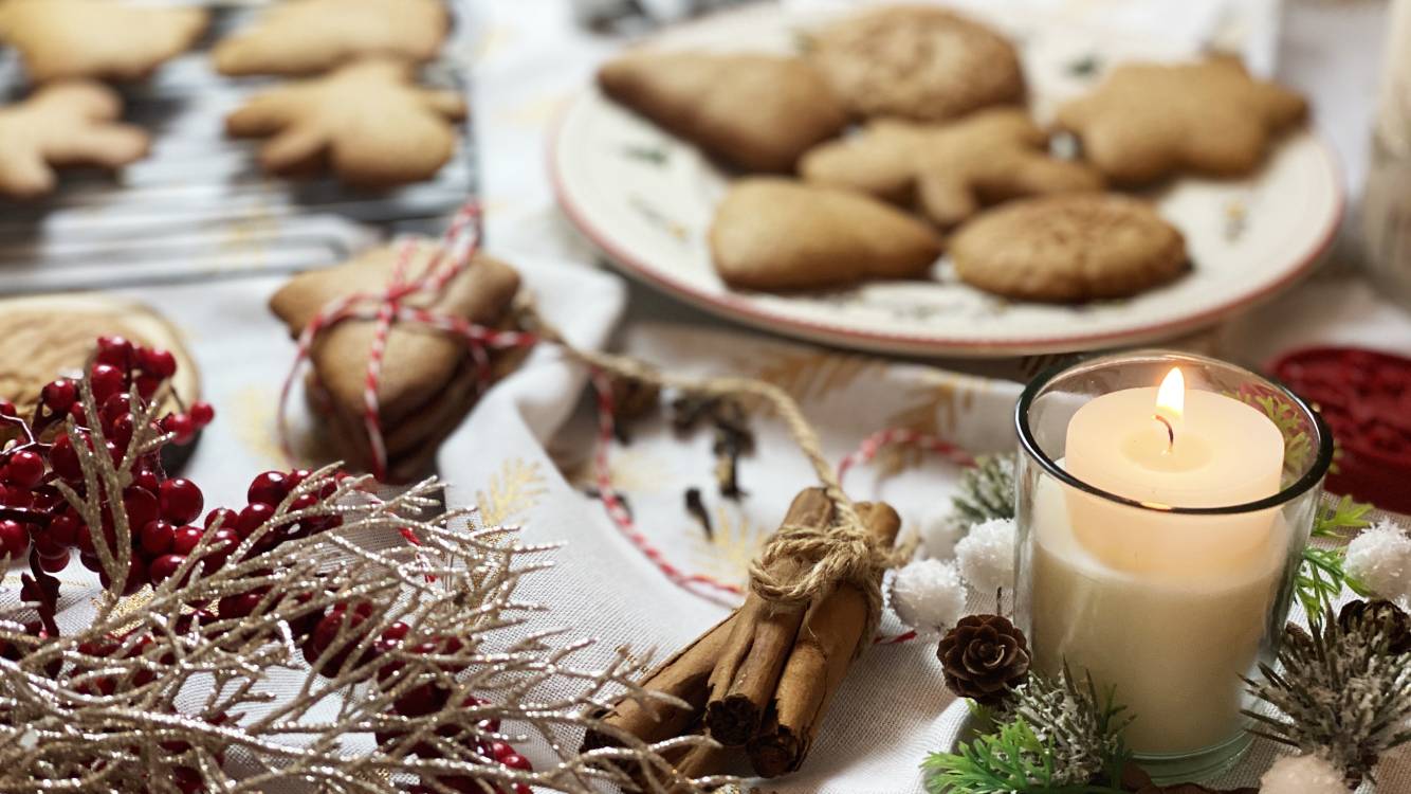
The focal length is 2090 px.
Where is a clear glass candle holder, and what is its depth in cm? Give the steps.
Pixel: (1165, 541)
Endpoints: (1156, 350), (1173, 778)
Apparent span = √((1173 - 1156)² + (778 - 350)²) = 428 px
Real span ≈ 9.7 cm
Depth = focal length × real span / apparent span = 2090 × 9.7 / 428 = 47.4 cm
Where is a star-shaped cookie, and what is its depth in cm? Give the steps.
Pixel: (950, 164)
Endpoints: (801, 164), (1099, 176)
Apparent span = √((1099 - 801)² + (176 - 164)²) = 298 px
Real span ≈ 10.6 cm
Depth = focal length × real span / apparent span = 2090 × 10.6 / 298 = 74.3 cm
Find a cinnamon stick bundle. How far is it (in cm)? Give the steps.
Pixel: (763, 664)
Endpoints: (675, 763), (898, 518)
Apparent span = √((898 - 675)² + (763 - 518)²) = 331 px
Real span ≈ 7.8 cm
Depth = focal length × real span / apparent span = 2090 × 7.8 / 331 = 49.3 cm
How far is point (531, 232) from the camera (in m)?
0.76
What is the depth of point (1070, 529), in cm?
47.1
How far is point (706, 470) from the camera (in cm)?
63.2
